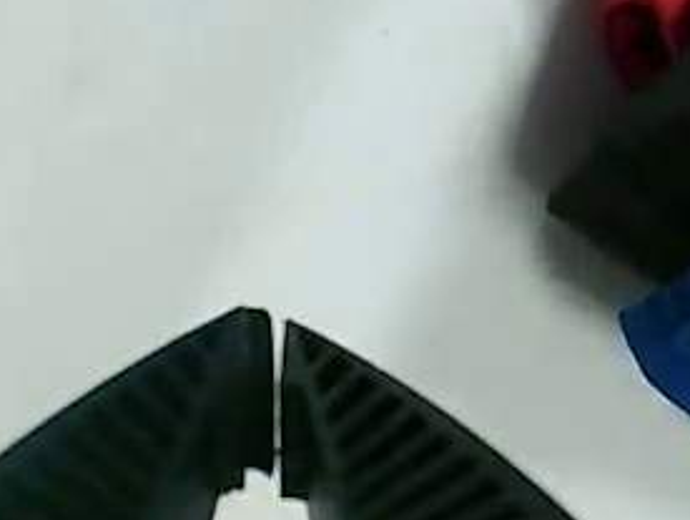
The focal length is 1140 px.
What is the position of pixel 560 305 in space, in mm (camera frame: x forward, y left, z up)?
(248, -46, -9)

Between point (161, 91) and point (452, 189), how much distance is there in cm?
6.4

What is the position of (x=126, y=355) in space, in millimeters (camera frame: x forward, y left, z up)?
(210, 40, -18)

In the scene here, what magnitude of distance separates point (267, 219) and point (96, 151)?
0.04 m

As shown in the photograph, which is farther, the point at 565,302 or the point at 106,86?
the point at 565,302

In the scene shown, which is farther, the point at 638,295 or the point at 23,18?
the point at 638,295

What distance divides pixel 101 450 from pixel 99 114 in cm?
10.1

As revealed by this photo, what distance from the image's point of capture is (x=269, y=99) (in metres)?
0.21

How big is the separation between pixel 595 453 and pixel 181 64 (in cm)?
13.1

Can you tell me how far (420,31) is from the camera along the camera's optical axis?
21.8 centimetres

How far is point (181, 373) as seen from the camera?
0.403 ft

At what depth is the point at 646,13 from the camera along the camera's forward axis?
0.22 metres

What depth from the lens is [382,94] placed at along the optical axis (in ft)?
0.72

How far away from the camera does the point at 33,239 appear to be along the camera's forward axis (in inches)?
7.79

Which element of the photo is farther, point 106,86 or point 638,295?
point 638,295

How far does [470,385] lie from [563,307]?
1.05 inches

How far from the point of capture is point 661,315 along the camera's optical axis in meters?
0.21

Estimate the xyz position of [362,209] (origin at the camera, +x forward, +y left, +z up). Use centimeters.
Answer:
(22.3, -0.3, 1.0)

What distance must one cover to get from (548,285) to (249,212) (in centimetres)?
7.0

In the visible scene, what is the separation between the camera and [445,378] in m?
0.24

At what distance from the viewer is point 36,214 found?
197 millimetres
